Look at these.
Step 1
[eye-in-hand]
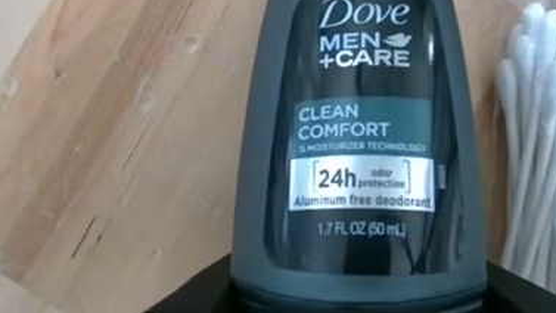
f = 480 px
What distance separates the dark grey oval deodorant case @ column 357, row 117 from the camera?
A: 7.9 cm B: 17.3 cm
A
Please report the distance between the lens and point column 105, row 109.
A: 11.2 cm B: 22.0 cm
A
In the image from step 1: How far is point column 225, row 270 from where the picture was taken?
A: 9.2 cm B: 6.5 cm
A
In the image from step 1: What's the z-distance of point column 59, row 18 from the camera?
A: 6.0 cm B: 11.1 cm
B
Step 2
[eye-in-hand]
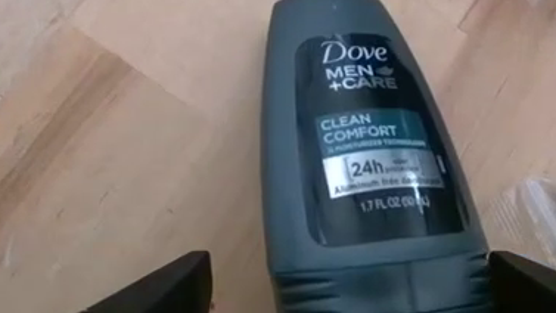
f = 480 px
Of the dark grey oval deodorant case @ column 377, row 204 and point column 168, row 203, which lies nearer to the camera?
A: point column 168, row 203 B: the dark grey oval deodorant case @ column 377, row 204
B
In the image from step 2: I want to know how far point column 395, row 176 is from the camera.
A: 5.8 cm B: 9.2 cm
B
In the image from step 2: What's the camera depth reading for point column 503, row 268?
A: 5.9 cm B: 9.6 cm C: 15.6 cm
B
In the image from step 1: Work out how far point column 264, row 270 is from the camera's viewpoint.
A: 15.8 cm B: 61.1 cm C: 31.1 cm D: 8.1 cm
D
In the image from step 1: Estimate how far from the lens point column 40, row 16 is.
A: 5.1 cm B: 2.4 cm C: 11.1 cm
C
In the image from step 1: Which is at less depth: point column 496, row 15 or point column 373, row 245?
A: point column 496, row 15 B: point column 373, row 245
B
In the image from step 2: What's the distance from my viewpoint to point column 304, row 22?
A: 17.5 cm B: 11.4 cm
B
